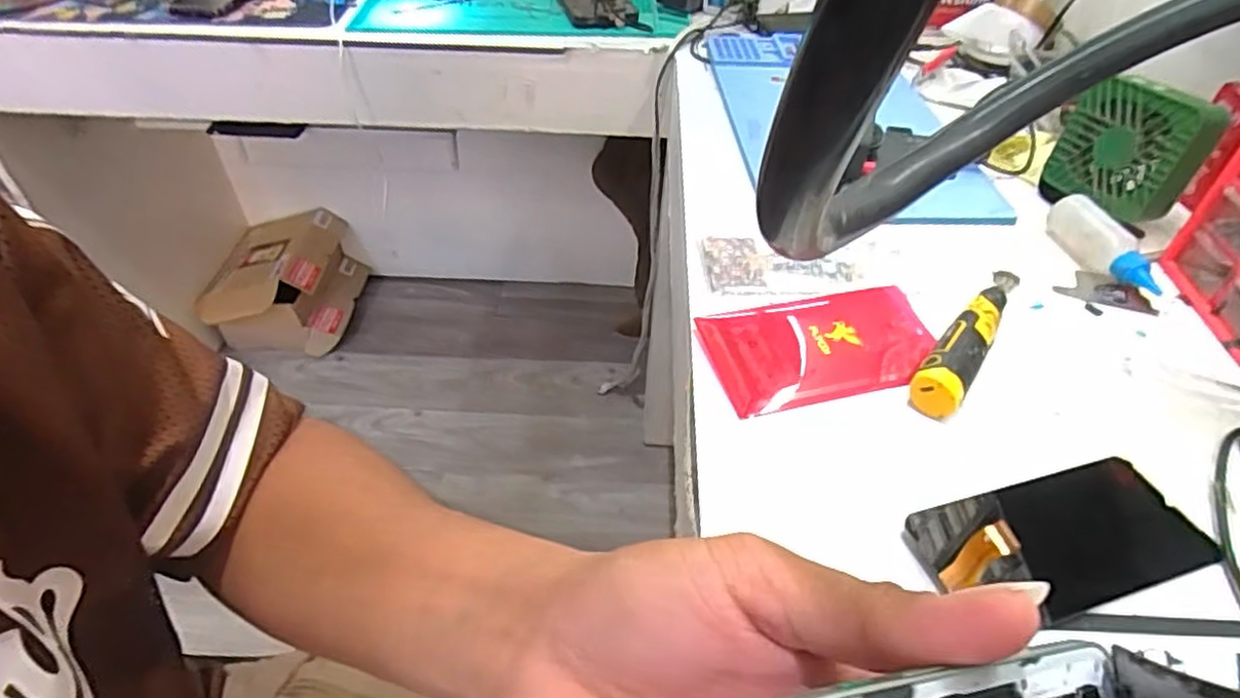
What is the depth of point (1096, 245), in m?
0.523
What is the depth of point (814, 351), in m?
0.465
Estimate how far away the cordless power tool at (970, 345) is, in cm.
46.6
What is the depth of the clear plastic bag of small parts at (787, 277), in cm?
52.2
